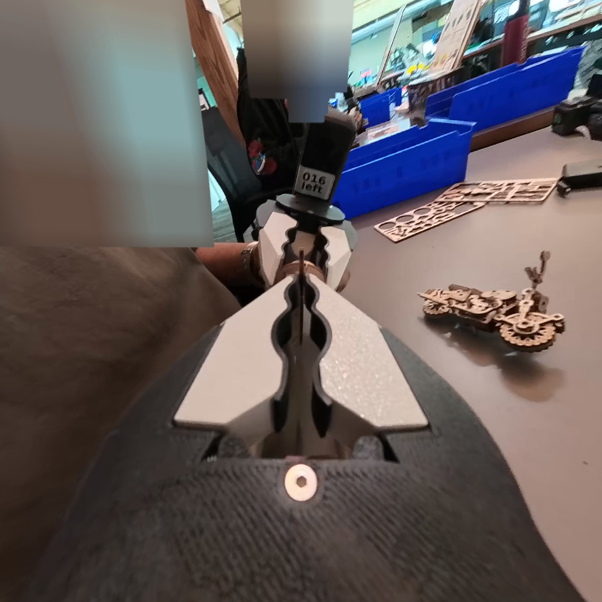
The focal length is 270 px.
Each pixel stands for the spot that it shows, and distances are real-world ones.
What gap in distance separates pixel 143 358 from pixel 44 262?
0.089m

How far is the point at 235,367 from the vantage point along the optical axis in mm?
79

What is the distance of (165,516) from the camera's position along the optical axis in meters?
0.046

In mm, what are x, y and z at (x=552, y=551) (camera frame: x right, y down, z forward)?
(138, 138, 146)

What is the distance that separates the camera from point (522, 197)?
0.431 meters

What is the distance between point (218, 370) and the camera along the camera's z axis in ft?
0.256

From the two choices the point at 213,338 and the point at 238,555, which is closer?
the point at 238,555

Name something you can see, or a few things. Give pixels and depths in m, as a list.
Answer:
- wooden motorcycle model (493, 311): 0.237 m

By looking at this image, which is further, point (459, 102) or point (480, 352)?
point (459, 102)

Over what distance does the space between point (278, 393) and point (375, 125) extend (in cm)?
170.3

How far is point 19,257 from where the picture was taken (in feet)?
0.537

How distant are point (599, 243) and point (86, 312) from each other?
1.667ft

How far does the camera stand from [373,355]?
0.272 ft

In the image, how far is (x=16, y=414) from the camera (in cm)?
13.1

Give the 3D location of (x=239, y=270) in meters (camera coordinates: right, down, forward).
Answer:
(-0.085, -0.043, 0.369)

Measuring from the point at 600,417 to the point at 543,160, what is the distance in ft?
1.809

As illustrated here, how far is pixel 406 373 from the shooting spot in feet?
0.251

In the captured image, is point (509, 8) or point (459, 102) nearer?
point (459, 102)
